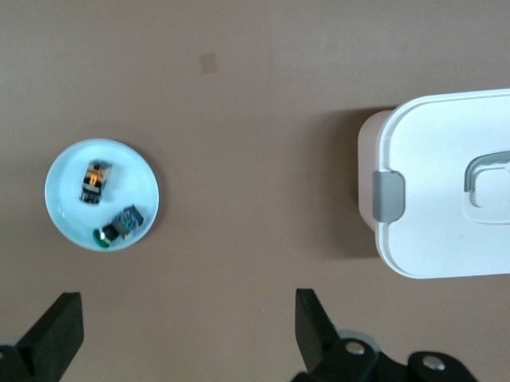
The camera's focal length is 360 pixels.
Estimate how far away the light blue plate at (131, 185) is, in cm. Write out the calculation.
True size ≈ 18.4 cm
Edges: (45, 195), (158, 195)
Size in pixels = 158 - 45 = 113 px
Distance = focal length · true size / size in pixels = 360 · 18.4 / 113 = 58.6 cm
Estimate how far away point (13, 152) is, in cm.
58.8
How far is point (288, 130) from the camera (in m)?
0.582
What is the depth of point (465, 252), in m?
0.459
